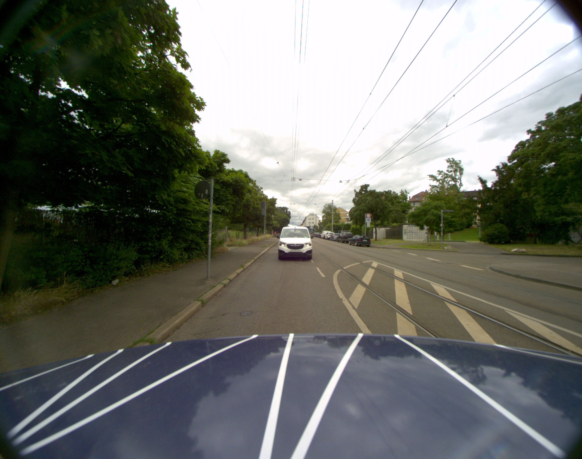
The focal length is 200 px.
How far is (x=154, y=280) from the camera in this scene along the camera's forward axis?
6.09 metres

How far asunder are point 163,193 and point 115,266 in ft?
6.58

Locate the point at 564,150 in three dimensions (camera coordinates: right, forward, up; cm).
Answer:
(2162, 1625, 649)

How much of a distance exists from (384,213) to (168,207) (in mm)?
30740

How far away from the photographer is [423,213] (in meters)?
21.4

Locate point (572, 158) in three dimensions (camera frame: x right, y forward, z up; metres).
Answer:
(18.97, 13.80, 4.98)

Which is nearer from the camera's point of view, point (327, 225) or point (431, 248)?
point (431, 248)

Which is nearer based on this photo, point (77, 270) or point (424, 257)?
point (77, 270)

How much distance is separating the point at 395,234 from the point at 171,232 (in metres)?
36.8

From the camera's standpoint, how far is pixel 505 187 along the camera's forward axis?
2289 centimetres

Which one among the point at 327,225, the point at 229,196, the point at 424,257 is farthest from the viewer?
the point at 327,225

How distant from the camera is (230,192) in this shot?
10047 mm

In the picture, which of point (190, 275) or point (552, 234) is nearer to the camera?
point (190, 275)

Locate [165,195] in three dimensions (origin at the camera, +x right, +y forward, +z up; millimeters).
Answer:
(-3147, 5074, 888)

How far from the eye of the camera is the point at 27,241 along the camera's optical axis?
13.7 feet

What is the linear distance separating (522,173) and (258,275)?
2643 centimetres

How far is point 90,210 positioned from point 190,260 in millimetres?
3970

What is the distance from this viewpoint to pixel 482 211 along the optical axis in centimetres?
2653

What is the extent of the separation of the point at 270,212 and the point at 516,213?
94.8 ft

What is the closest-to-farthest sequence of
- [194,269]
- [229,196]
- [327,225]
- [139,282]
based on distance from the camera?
[139,282] < [194,269] < [229,196] < [327,225]

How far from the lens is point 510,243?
23051 millimetres

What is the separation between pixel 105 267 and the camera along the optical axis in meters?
4.77

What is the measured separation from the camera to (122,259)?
5.04m
